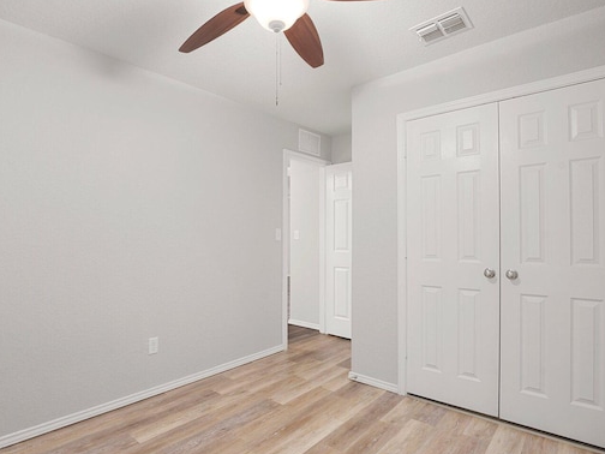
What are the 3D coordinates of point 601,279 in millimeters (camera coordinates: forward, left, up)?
(2145, -1708, -302)

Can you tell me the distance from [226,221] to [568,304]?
8.55 feet

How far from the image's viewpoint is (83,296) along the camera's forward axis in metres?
2.36

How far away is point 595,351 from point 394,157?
1770mm

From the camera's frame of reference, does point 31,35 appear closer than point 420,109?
Yes

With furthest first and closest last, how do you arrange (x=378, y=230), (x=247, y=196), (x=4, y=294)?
1. (x=247, y=196)
2. (x=378, y=230)
3. (x=4, y=294)

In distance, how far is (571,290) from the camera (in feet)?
7.30

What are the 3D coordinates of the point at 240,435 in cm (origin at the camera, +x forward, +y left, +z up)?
(218, 39, -130)

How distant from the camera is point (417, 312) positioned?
9.14ft

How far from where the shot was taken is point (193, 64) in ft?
8.84

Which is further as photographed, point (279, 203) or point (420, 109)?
point (279, 203)

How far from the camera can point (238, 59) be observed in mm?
2622

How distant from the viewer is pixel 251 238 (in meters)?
3.56

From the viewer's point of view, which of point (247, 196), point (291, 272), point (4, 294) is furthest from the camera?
point (291, 272)

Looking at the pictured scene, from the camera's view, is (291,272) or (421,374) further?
(291,272)

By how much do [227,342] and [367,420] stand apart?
148 centimetres

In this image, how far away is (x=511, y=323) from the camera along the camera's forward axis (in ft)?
7.90

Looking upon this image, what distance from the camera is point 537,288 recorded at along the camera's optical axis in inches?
91.8

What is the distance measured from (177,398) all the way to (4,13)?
2.76m

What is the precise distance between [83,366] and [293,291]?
9.93 feet

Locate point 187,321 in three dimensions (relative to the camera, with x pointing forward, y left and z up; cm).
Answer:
(298, 98, -81)

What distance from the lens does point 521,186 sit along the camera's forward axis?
240cm

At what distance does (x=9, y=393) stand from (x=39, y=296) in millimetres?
583
